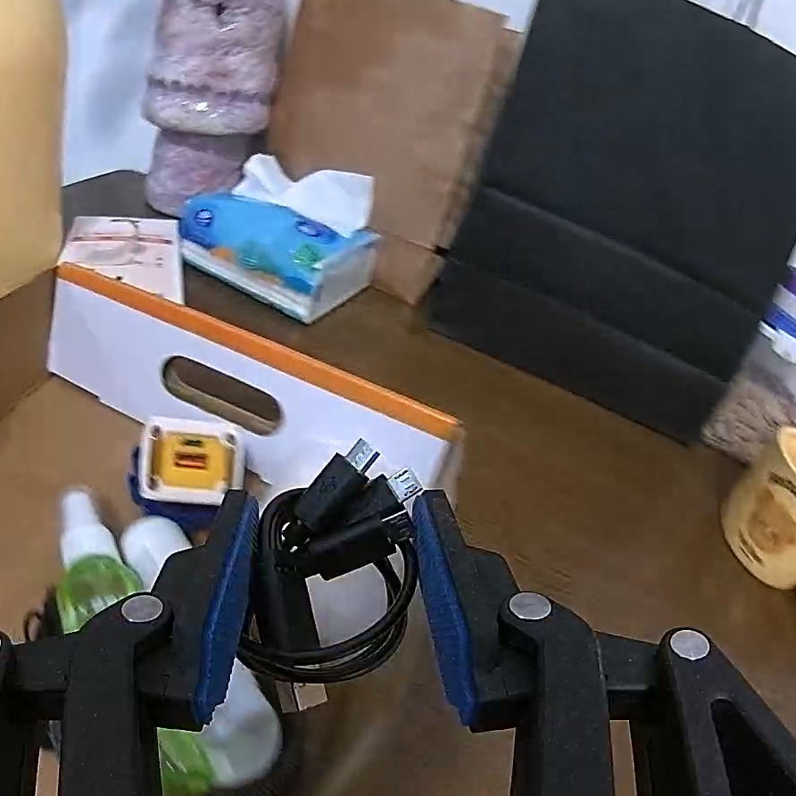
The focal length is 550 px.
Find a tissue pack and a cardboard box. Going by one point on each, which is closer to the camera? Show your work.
Tissue pack: pixel (271, 252), depth: about 39.4 cm
Cardboard box: pixel (33, 396), depth: about 27.6 cm
Depths: 27.6 < 39.4
Closer to the camera: cardboard box
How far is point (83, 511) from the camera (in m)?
0.19
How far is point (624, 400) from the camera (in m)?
0.40
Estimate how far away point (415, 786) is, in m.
0.16
